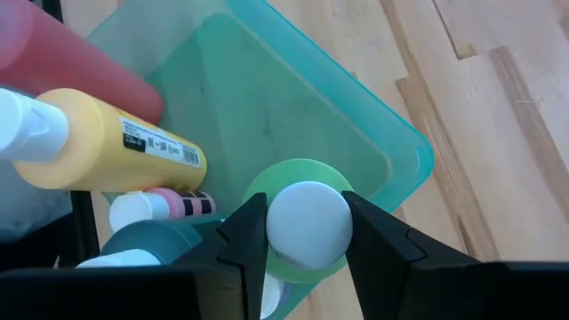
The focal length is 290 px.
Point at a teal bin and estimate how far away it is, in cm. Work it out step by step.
Pixel: (268, 103)
Edges: (208, 165), (313, 43)
Apparent size = sqrt((313 - 208)**2 + (165 - 43)**2) = 161 px
Real size ~ 14.9 cm
Depth = focal length * real size / apparent size = 290 * 14.9 / 161 = 26.8 cm
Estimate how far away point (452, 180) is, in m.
0.24
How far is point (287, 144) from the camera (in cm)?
25.9
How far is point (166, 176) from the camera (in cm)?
20.1
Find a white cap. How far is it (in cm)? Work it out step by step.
Pixel: (34, 127)
Edges: (34, 99), (34, 161)
Apparent size = 161 - 99 = 62 px
Real size ~ 2.6 cm
Depth = focal length * real size / apparent size = 290 * 2.6 / 62 = 12.2 cm
